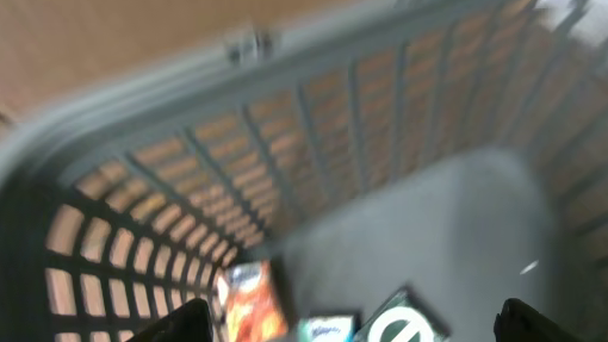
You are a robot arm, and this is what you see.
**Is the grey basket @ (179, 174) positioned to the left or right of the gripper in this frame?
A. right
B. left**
B.

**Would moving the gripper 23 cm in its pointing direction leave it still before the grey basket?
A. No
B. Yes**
A.

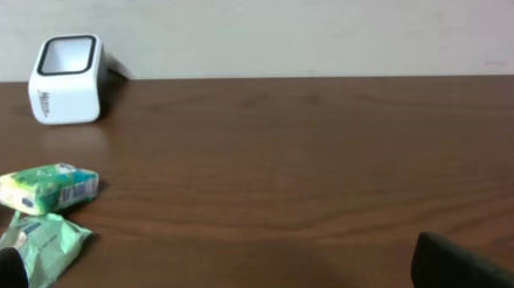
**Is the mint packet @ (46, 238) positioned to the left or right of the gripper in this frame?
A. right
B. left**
B.

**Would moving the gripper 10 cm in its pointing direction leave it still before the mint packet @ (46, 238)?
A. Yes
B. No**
A.

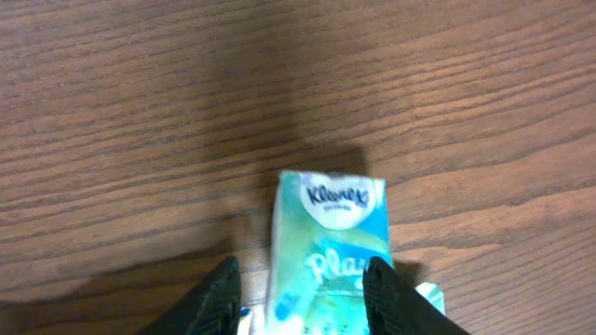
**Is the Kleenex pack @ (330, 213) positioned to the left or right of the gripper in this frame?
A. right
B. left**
A.

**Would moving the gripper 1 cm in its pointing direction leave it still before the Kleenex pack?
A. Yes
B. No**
A.

